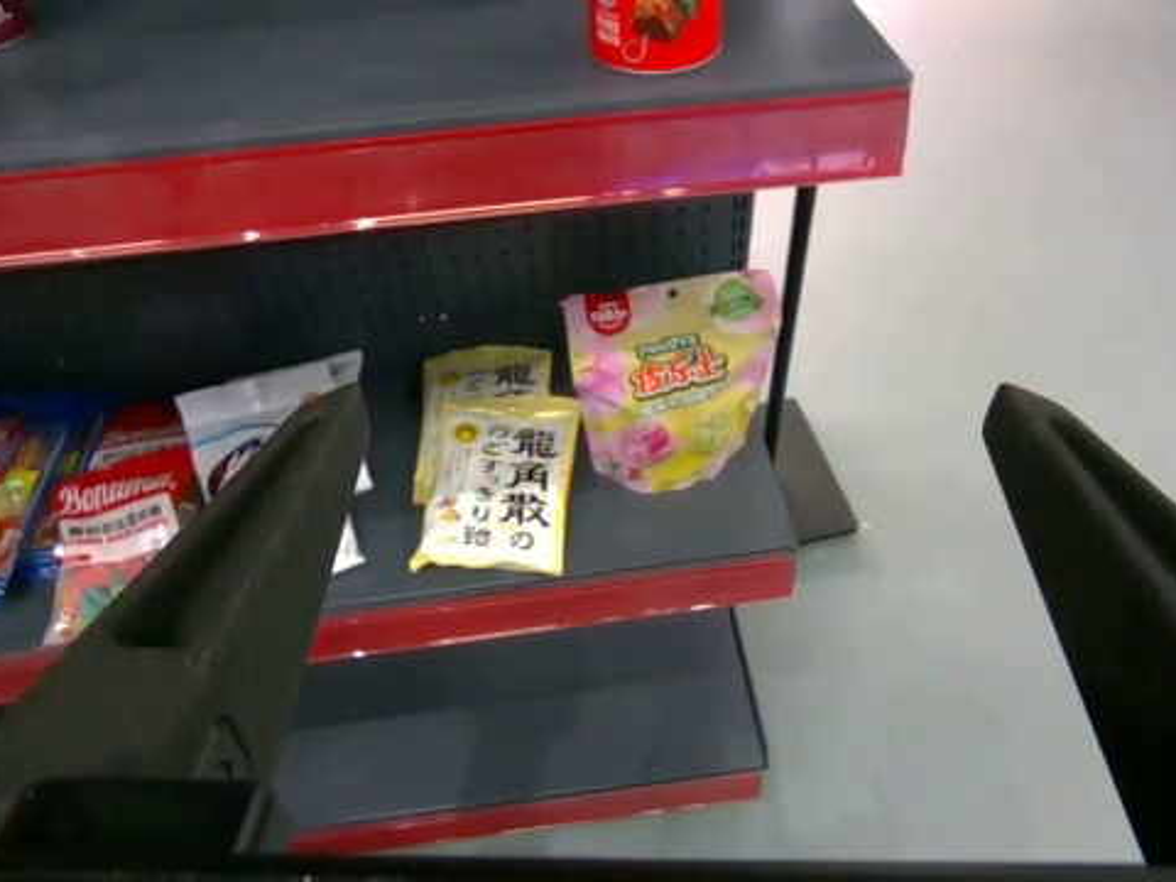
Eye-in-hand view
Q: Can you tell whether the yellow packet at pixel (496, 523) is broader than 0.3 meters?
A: Nope.
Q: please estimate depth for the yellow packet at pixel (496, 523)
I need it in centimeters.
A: Around 70.6 centimeters.
